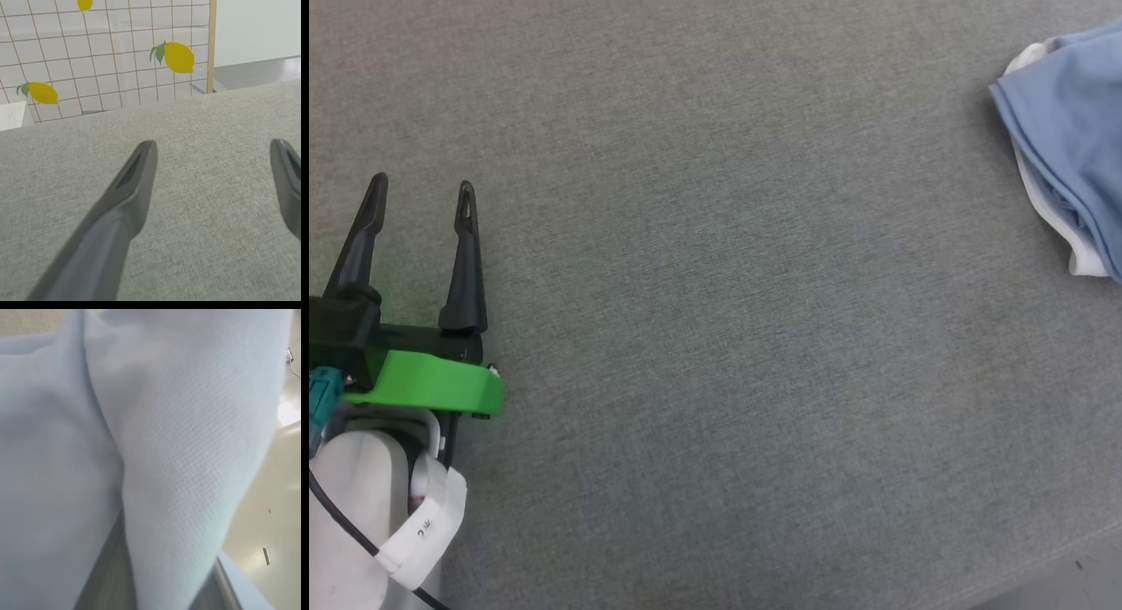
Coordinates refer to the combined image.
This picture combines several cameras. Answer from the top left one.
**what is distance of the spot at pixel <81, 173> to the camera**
Around 17 centimeters

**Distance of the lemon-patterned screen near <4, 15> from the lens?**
Around 59 centimeters

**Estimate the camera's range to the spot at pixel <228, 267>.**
Around 12 centimeters

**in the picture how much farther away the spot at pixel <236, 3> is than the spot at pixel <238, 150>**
Around 64 centimeters

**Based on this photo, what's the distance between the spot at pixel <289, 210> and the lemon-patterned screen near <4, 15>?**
Around 67 centimeters

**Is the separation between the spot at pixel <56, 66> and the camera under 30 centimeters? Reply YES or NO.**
NO

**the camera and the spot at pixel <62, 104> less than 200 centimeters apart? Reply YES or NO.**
YES

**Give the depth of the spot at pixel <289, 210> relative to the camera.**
Around 8 centimeters

